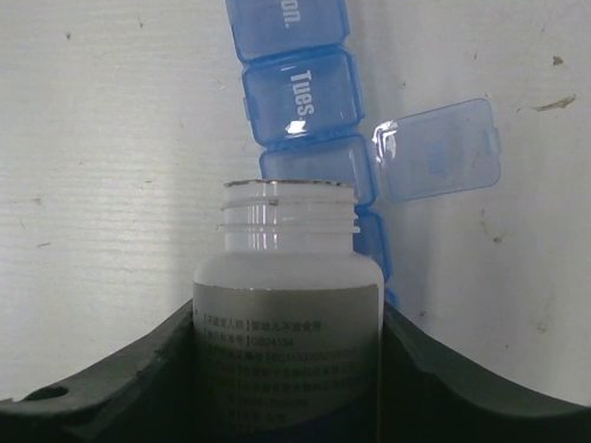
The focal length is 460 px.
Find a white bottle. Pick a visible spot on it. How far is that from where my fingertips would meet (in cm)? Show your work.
Where the fingertips would meet: pixel (289, 307), depth ~ 14.9 cm
White bottle: pixel (288, 303), depth ~ 9.9 cm
Forward = object depth - fingertip depth = 9.9 - 14.9 = -5.0 cm
Right of the fingertips ~ 0.0 cm
Down from the fingertips ~ -0.7 cm
Distance = sqrt(forward**2 + right**2 + down**2) = sqrt((-5.0)**2 + 0.0**2 + (-0.7)**2) = 5.0 cm
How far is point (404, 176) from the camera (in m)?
0.156
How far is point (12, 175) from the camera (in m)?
0.184
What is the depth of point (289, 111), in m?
0.157
